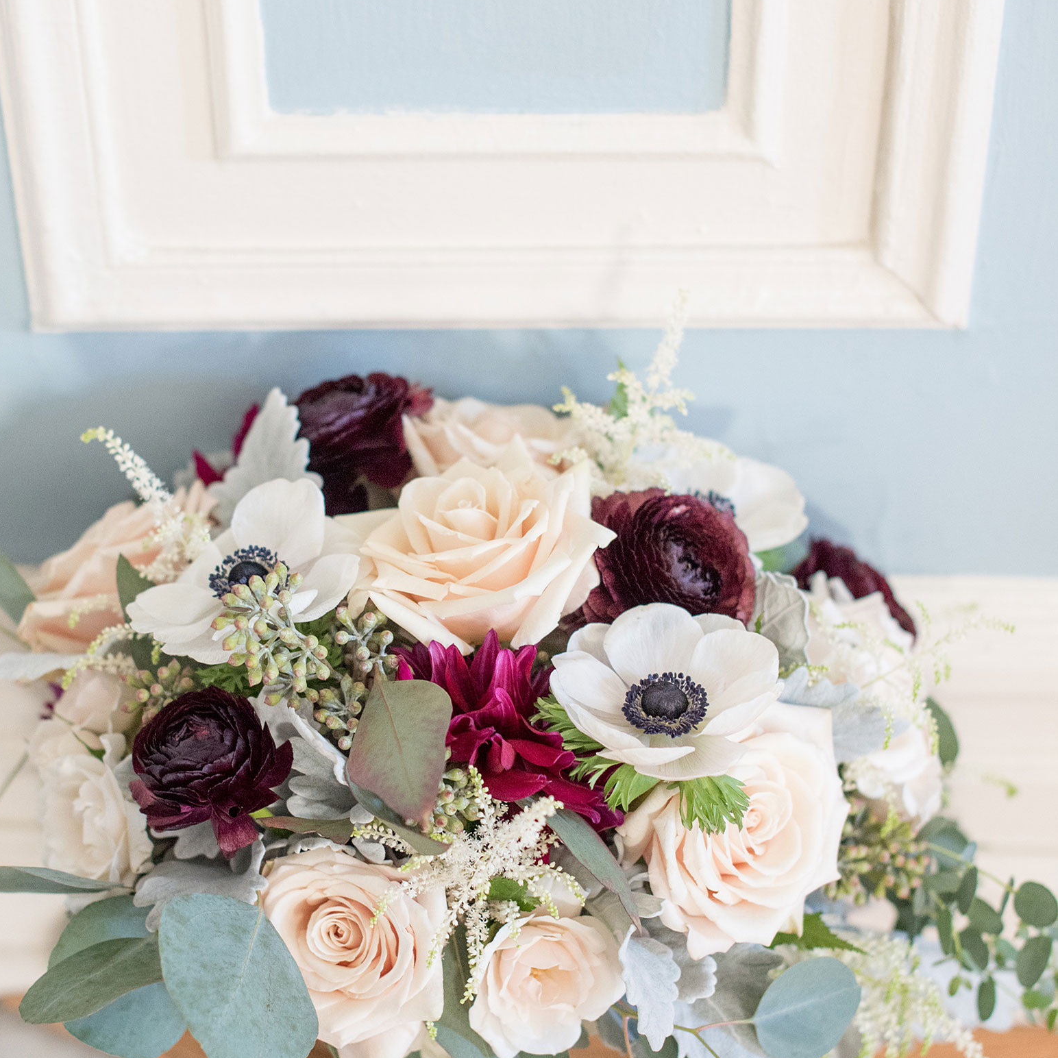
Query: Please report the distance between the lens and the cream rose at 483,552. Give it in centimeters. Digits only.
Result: 42.2
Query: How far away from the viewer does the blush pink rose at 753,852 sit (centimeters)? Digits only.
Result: 42.6
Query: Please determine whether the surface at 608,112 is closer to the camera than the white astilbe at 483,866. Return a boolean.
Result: False
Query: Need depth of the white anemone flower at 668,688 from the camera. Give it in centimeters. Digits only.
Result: 41.5
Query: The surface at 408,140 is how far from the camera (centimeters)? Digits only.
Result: 52.9
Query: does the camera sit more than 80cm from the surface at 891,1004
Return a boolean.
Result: False
